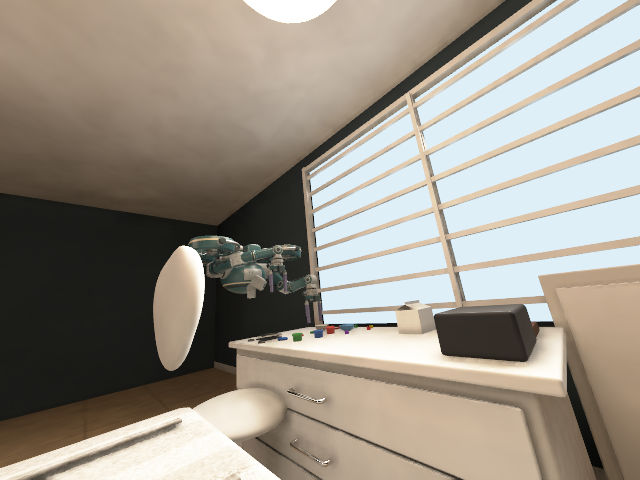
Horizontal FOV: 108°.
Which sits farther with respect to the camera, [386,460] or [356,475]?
[356,475]

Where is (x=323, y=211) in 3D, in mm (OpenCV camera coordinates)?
(38, -307, 2491)

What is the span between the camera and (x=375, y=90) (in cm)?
206.4

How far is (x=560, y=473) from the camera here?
0.46 metres

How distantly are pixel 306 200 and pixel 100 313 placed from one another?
3451mm

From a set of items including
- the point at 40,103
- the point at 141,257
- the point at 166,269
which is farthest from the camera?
the point at 141,257

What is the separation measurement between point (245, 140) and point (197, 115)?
1.638ft

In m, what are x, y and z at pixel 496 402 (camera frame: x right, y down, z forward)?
(0.406, 0.374, 0.532)

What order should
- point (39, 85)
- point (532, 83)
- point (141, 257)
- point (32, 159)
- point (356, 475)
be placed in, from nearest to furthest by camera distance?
1. point (356, 475)
2. point (532, 83)
3. point (39, 85)
4. point (32, 159)
5. point (141, 257)

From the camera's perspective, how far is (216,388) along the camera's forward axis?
297.8 centimetres

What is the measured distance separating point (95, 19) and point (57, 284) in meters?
3.41

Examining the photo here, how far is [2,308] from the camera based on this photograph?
2.79 meters

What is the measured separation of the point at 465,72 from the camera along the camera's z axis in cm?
153.5

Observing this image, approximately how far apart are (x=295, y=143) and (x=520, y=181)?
2.09m

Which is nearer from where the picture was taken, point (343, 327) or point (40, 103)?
point (343, 327)

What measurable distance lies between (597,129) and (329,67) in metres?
1.67

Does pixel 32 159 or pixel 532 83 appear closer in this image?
pixel 532 83

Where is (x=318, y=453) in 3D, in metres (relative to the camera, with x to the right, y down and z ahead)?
(-0.006, 0.810, 0.877)

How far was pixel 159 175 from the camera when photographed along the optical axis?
2973 millimetres

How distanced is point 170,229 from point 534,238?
16.157ft

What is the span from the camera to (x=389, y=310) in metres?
1.73

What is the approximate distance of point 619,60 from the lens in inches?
43.49

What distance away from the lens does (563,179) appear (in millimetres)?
1196
